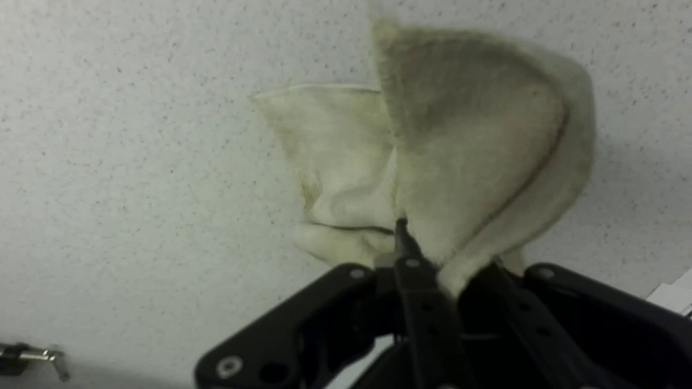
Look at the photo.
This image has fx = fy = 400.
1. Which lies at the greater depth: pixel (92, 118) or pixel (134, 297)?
Pixel (134, 297) is the more distant one.
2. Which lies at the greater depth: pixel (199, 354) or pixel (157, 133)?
Pixel (199, 354) is the more distant one.
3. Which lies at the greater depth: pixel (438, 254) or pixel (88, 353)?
Pixel (88, 353) is the more distant one.
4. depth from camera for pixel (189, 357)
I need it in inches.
Looks like 15.0 inches.
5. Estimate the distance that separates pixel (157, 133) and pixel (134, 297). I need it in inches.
~6.5 inches
